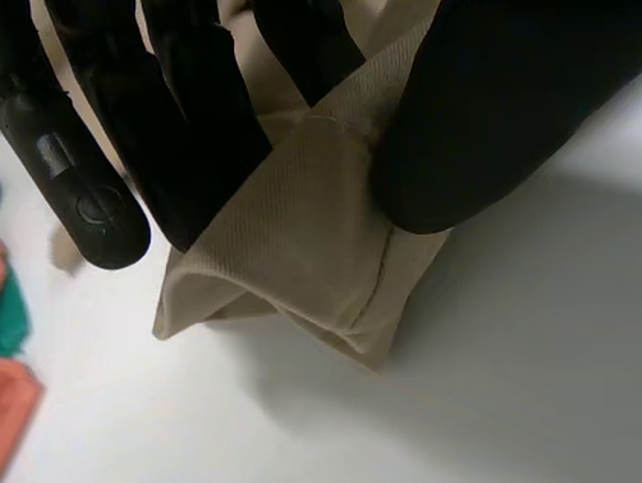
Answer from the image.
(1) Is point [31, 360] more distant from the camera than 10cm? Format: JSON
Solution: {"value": true}
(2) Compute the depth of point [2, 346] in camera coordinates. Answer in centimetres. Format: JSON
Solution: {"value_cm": 29.5}
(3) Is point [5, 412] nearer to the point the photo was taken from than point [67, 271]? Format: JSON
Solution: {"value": true}
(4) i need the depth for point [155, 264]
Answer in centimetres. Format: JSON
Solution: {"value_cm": 24.2}
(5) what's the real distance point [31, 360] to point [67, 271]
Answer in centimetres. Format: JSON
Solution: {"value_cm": 4.8}
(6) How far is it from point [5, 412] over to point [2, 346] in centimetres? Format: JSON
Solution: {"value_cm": 4.9}
